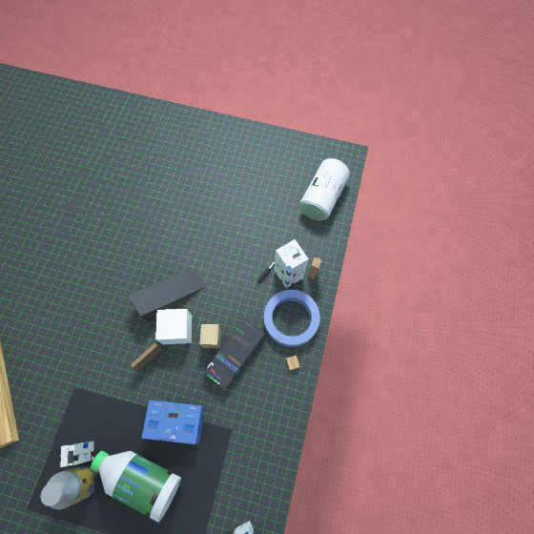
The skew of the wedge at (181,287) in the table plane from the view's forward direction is 54°.
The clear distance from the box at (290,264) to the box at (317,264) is 9 mm.
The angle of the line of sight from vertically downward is 20°.
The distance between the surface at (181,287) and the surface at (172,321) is 85 mm.
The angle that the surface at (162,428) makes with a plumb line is 90°.
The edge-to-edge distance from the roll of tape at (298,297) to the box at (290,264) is 10 mm.
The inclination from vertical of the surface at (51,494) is 90°.
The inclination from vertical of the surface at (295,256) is 90°.
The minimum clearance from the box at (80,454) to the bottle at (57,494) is 7 mm.
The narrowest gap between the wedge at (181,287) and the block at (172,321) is 6 mm.
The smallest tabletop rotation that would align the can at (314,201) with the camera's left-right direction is 63°.
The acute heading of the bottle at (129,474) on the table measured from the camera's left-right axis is 25°.
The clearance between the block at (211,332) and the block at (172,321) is 23 mm.
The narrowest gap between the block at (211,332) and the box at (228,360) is 7 mm.
